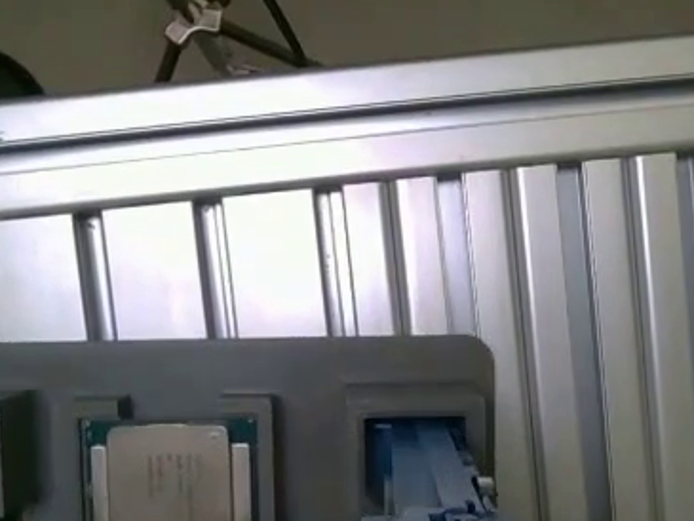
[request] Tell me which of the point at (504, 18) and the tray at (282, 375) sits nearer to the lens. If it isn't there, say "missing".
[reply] tray at (282, 375)
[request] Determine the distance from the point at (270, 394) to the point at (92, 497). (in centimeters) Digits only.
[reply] 6.5
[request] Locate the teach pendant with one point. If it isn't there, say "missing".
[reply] missing
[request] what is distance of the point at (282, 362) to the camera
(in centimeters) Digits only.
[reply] 24.1
